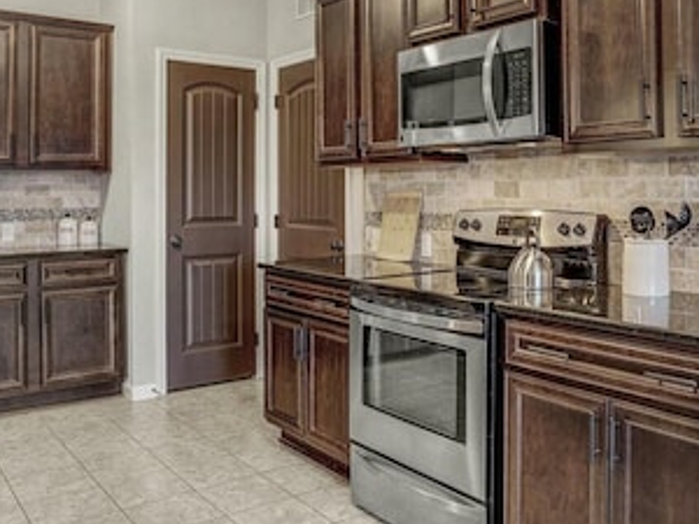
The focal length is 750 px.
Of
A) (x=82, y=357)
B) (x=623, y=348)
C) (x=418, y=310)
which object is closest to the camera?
(x=623, y=348)

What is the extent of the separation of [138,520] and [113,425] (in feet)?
4.48

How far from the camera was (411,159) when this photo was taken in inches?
138

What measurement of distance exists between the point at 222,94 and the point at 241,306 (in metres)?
1.43

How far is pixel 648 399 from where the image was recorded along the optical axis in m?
1.99

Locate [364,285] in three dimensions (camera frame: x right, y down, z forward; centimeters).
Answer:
(7, 9, 301)

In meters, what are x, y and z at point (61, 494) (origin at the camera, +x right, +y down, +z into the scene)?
(-1.20, 0.98, 3.41)

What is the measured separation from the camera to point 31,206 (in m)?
5.14

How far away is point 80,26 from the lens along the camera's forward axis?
4880mm

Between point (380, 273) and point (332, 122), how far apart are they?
38.0 inches

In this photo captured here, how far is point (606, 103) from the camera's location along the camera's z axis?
241cm

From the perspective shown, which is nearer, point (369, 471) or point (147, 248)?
point (369, 471)

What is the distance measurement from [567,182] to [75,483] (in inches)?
99.0

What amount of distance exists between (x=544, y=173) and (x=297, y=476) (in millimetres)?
1745

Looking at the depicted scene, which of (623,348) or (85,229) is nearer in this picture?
(623,348)

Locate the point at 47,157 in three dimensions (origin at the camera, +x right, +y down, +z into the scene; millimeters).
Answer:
(-1861, -666, 4861)

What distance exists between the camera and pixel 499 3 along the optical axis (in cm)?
270

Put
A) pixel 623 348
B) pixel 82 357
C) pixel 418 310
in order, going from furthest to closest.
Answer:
pixel 82 357, pixel 418 310, pixel 623 348

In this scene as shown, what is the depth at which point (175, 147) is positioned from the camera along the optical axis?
4912 mm

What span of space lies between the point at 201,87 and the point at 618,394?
369cm

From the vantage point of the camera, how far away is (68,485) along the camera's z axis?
352 centimetres

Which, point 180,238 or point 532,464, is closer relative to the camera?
point 532,464

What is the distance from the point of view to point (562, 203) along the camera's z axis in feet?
9.95
